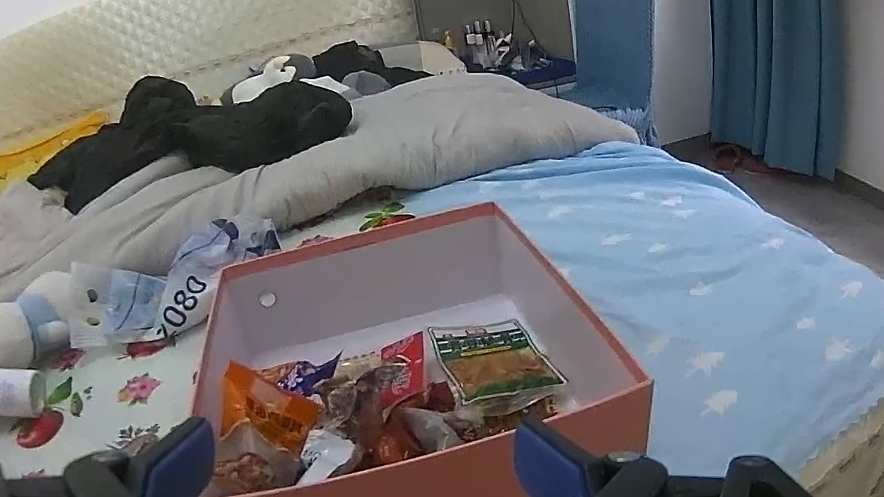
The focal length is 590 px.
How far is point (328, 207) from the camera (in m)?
0.939
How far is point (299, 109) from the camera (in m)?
1.095
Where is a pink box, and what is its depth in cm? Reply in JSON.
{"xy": [463, 266], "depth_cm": 64.5}
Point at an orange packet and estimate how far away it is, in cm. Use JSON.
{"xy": [282, 417], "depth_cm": 45.3}
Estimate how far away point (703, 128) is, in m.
2.163
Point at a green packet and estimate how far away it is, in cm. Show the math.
Pixel: (494, 359)
Endpoints: (442, 369), (546, 359)
Size in the image = sqrt((546 - 442)^2 + (369 - 359)^2) = 104 px
Physical size ≈ 10.0 cm
Distance from the camera = focal length * physical size / size in the image = 590 * 10.0 / 104 = 56.7 cm
